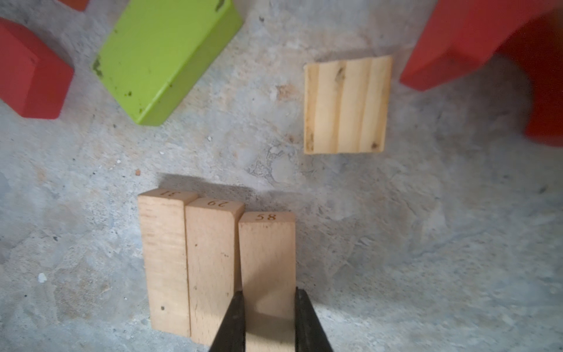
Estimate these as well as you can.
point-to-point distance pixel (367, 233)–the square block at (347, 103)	5.8 centimeters
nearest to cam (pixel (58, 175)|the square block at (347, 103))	the square block at (347, 103)
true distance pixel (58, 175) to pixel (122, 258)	6.0 centimeters
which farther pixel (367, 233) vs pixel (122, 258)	pixel (122, 258)
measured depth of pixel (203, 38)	7.5 centimeters
